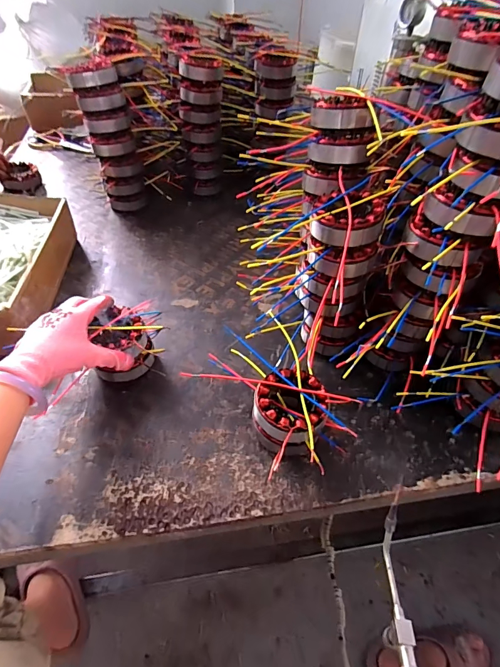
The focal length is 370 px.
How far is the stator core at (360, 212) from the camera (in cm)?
44.3
